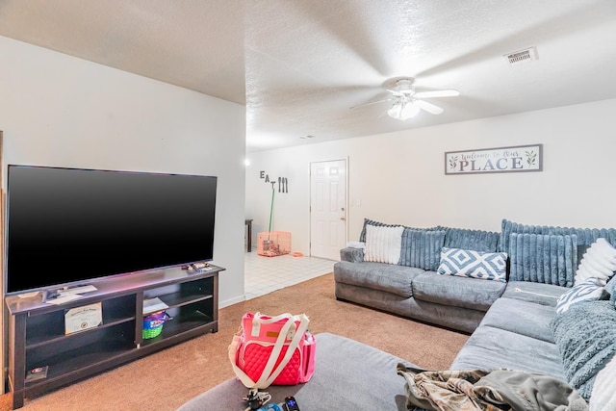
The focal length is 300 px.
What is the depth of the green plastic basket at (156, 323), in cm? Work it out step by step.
Endpoints: (155, 312), (155, 337)
Real span ≈ 20.4 cm
Span in the image = 337 - 312 = 25 px
Depth = focal length · real span / span in the image = 300 · 20.4 / 25 = 244.8 cm
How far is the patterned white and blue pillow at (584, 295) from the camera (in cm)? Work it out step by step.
Endpoints: (555, 307), (604, 286)
Real span ≈ 34.2 cm
Span in the image = √((604 - 555)² + (307 - 286)²) = 53 px
Depth = focal length · real span / span in the image = 300 · 34.2 / 53 = 193.6 cm
